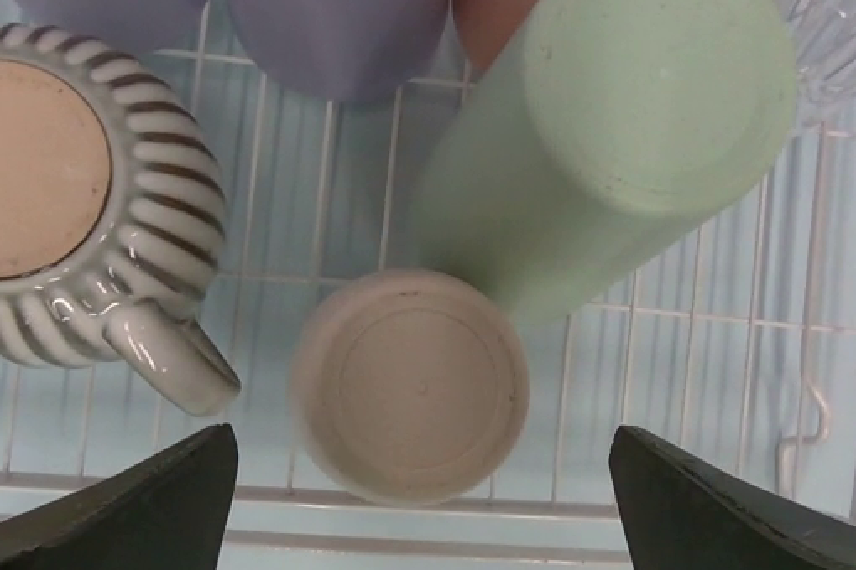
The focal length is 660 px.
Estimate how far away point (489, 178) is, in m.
0.17
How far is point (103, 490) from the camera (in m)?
0.10
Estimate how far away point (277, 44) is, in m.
0.23
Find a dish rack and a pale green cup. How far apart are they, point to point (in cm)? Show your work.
Dish rack: pixel (746, 344), depth ≈ 31.4 cm
Pale green cup: pixel (630, 111), depth ≈ 13.3 cm
Difference across the image ≈ 11.9 cm
Depth difference = 31.4 − 13.3 = 18.1 cm
Straight-line distance = √(difference across the image² + depth difference²) = √(11.9² + 18.1²) = 21.7 cm
